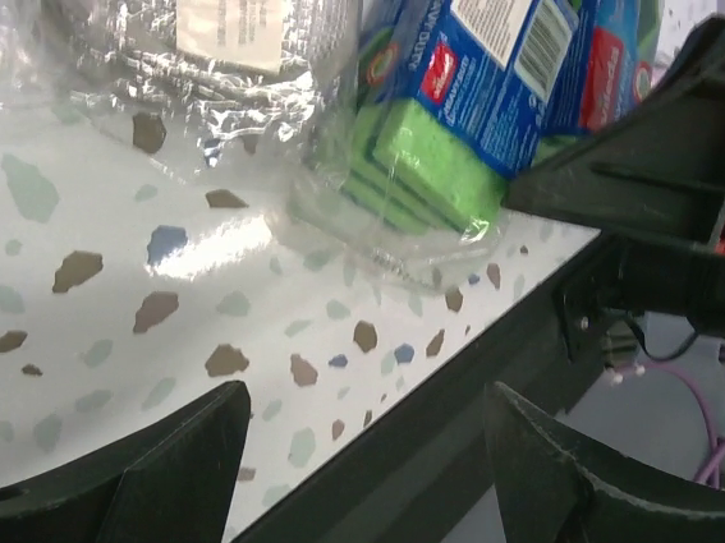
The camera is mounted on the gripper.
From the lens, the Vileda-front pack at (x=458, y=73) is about 0.196 metres away.
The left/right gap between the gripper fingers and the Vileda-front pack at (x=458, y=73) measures 0.035 metres right.
